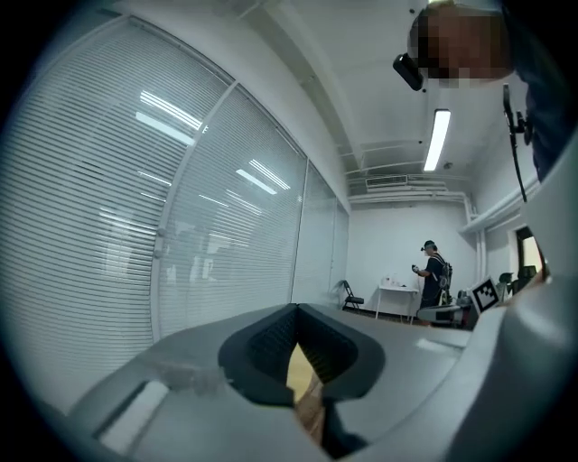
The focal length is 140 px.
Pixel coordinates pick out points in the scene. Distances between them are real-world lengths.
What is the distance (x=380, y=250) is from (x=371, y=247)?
0.724 feet

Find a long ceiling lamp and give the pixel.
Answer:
(438, 141)

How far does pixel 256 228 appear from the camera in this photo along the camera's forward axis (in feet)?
3.295

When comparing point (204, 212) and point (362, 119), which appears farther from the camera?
point (362, 119)

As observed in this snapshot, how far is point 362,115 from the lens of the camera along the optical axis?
1.725m

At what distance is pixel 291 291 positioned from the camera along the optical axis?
1.332m

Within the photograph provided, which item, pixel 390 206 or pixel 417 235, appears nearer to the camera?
pixel 417 235

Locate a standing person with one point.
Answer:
(434, 272)

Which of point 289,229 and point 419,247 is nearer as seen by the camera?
point 289,229

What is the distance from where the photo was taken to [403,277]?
8.054 feet

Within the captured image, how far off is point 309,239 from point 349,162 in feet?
7.922

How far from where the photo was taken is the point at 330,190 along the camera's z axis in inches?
88.99

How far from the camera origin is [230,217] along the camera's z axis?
2.747 ft

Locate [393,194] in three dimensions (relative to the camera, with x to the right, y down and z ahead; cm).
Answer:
(223.0, -83.6, 256.7)

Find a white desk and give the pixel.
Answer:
[398, 291]

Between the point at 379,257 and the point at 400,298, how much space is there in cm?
103.1

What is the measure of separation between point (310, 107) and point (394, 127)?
1.508 meters

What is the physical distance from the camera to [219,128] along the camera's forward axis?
73.0cm

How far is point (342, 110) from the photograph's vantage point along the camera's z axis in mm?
1721

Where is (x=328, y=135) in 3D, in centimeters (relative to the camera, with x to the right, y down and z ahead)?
(69.6, -189.0, 229.9)
